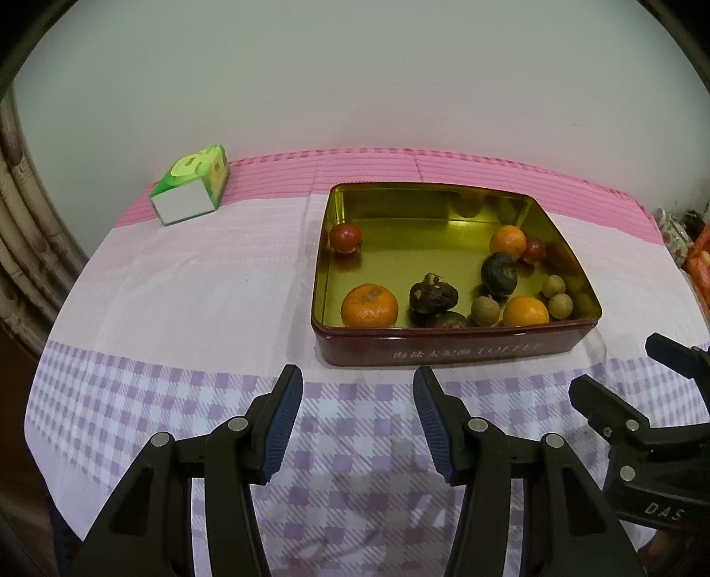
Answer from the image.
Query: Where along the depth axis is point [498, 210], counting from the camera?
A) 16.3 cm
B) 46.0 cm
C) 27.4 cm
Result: C
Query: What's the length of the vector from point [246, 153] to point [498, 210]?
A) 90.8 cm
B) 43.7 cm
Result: B
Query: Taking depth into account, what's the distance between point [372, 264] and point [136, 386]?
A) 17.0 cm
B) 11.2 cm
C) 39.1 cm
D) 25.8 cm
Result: D
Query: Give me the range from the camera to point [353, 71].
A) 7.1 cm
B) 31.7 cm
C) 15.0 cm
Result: B
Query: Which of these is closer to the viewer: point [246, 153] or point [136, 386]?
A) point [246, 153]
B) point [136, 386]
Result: B
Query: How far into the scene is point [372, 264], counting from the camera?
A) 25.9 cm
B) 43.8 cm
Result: A
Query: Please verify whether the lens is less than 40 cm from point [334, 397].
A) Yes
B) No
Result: A
